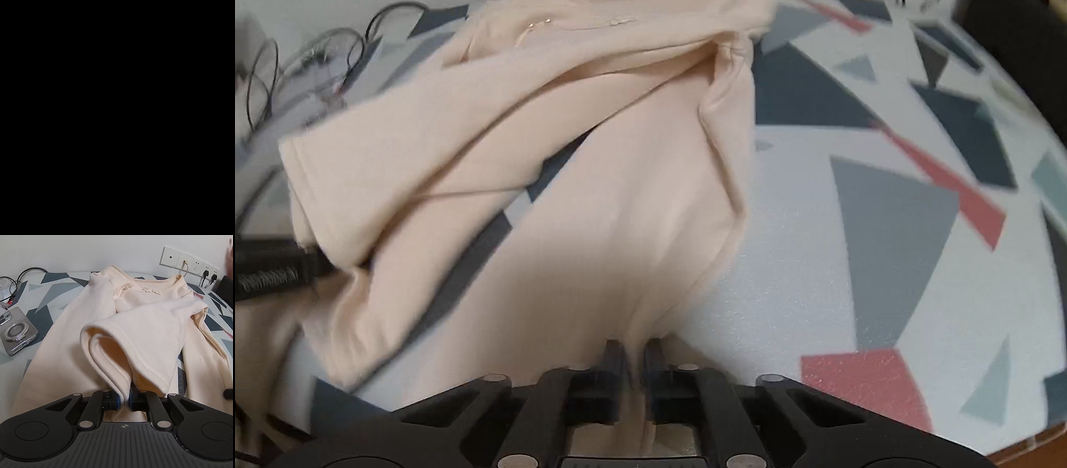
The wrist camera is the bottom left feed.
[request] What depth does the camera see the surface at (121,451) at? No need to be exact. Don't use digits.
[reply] four centimetres
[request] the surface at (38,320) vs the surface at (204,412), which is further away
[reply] the surface at (38,320)
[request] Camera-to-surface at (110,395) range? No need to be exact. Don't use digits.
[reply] ten centimetres
